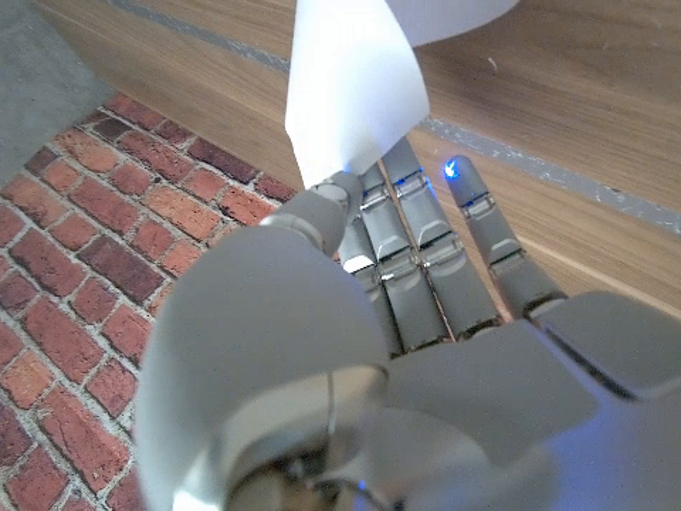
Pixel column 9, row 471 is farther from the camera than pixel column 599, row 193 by 26.3 cm.
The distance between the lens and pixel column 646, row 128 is 18.4 cm.
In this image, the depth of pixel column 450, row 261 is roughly 11.5 cm.
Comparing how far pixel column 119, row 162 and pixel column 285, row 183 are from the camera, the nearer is pixel column 285, row 183.
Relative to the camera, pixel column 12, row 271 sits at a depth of 65.6 cm.
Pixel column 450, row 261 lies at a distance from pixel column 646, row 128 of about 18.5 cm.
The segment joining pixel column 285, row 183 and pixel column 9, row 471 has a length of 57.2 cm.
